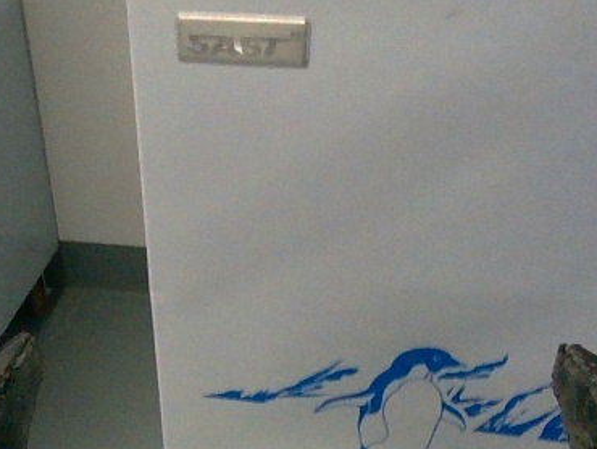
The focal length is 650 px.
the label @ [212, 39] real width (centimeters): 2.5
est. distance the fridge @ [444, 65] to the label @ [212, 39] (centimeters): 12.2
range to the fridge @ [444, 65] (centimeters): 33.0
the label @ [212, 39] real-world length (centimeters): 6.9
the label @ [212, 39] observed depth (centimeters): 34.5
